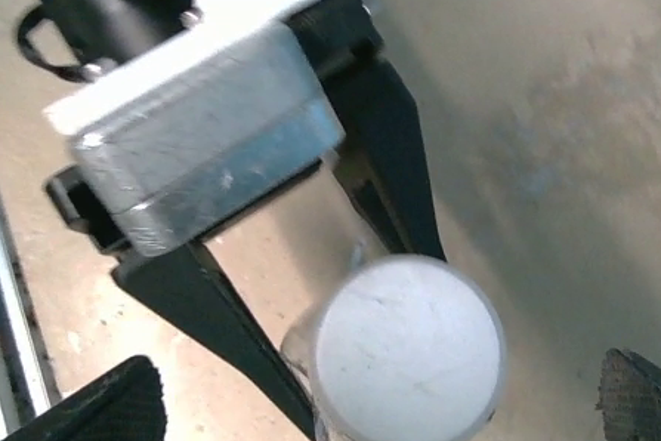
end effector to the white cap at 407,372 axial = 1.2 cm.
the white cap at 407,372 lateral position vs fingertips = 0.5 cm right.
